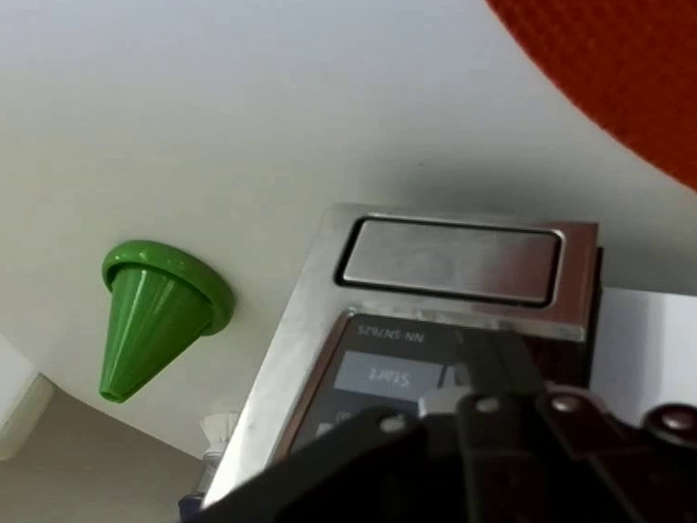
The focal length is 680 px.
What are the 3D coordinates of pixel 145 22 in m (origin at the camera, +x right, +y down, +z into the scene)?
(-0.066, -0.078, 0.228)

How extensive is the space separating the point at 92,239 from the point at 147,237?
3.7 cm

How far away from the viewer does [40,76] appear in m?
0.265

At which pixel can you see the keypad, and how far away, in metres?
[388,375], 0.184 metres

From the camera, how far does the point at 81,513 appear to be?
2.432ft

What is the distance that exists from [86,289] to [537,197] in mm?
273

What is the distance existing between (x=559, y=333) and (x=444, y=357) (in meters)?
0.032

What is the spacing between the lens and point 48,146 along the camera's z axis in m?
0.299

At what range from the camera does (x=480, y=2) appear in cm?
18.7

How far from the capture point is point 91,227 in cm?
34.2

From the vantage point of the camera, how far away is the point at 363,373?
0.611 feet

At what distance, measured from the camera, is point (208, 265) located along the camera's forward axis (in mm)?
336

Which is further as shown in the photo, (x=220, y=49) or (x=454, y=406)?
(x=220, y=49)

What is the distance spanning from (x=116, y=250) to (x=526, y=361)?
0.821 feet

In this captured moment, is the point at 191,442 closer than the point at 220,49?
No

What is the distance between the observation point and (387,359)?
0.616ft

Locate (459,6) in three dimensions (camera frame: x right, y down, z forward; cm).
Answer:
(3.1, -7.0, 19.1)

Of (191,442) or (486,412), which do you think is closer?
(486,412)
